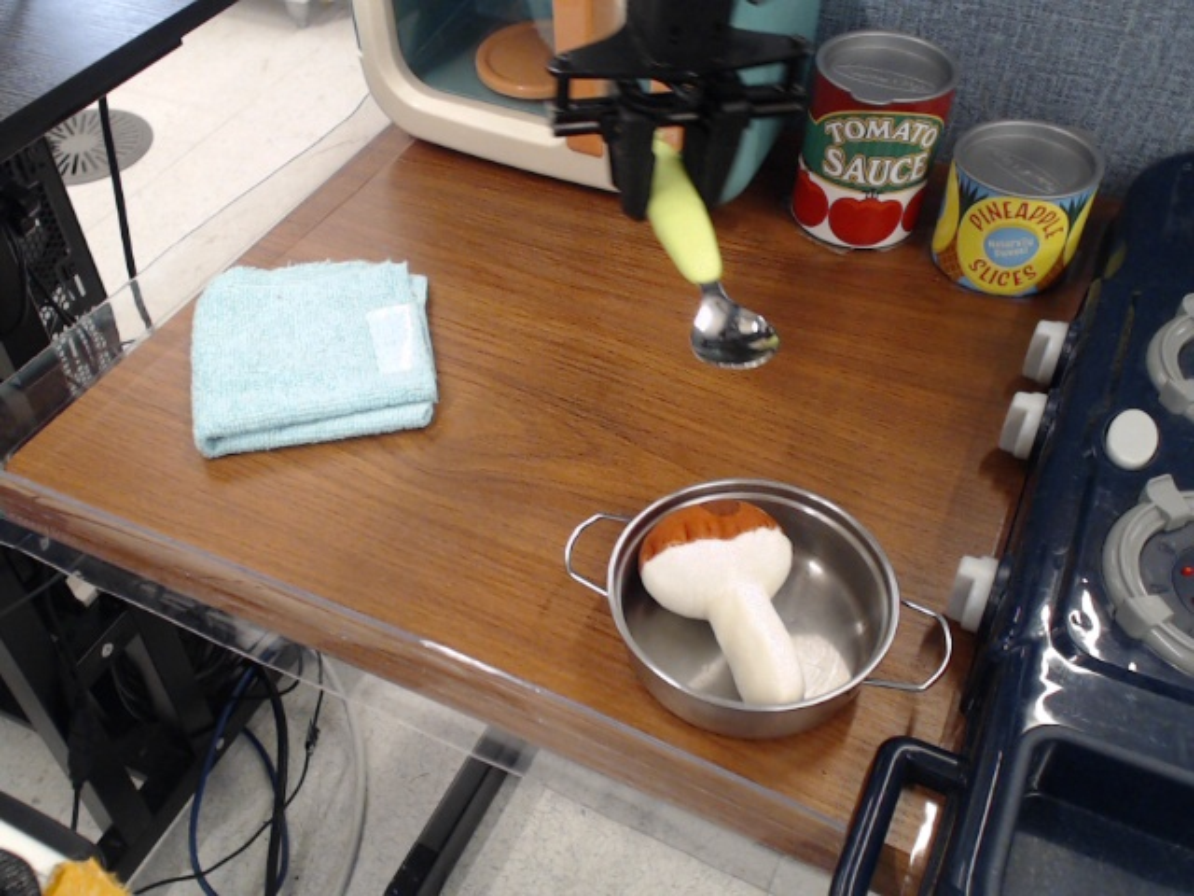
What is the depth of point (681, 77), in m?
0.42
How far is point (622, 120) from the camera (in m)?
0.43
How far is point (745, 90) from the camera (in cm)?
44.5
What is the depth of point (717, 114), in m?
0.44
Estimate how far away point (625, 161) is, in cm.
44.5
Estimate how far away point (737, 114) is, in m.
0.44
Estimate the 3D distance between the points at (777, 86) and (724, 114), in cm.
3.1
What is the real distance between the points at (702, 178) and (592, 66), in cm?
7.2
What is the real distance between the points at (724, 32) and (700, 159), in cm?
6.0
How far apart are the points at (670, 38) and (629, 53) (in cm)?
2.2
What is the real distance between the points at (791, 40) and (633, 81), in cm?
6.6
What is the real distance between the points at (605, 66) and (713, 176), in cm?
6.8
